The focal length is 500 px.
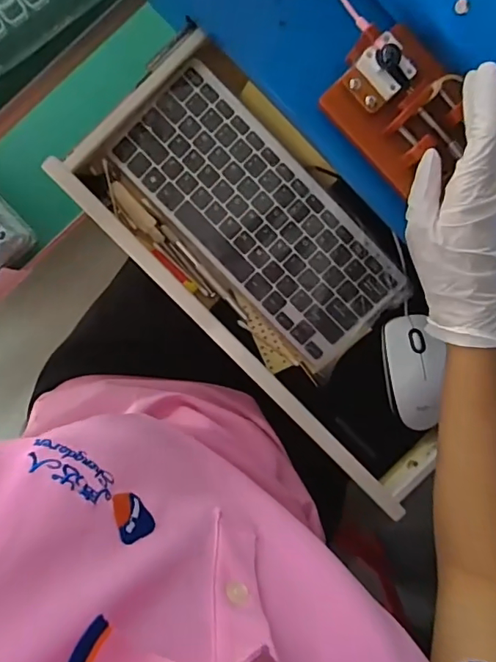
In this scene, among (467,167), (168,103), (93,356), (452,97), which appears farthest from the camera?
(93,356)

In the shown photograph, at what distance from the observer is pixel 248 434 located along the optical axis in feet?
1.49

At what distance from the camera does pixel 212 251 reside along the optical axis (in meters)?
0.46

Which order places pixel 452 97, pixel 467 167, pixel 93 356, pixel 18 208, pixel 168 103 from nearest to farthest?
1. pixel 467 167
2. pixel 452 97
3. pixel 168 103
4. pixel 93 356
5. pixel 18 208

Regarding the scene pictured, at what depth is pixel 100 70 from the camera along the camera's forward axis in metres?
0.75

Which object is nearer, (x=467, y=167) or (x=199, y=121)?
(x=467, y=167)

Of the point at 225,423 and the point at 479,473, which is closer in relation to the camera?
the point at 479,473

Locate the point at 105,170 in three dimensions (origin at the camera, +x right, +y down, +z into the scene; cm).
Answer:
(-13.0, -14.6, 44.7)

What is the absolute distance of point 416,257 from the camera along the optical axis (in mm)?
352

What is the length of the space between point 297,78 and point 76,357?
13.89 inches

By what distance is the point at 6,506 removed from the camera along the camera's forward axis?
8.06 inches

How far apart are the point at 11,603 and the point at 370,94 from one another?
1.231 ft

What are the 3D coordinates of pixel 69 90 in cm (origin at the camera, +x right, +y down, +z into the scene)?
(-28.1, -37.9, 76.8)

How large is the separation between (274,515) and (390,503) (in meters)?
0.17

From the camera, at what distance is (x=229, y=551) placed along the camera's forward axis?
0.29 m

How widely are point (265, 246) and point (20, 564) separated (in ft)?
1.08

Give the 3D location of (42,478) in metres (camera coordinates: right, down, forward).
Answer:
(-0.092, 0.066, 0.227)

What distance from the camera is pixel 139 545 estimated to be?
9.68 inches

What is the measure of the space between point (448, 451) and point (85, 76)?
729 mm

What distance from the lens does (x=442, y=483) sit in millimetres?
385

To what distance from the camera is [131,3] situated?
463 millimetres

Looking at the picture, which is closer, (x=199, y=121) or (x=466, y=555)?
(x=466, y=555)

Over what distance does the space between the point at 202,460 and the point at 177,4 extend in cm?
36.7
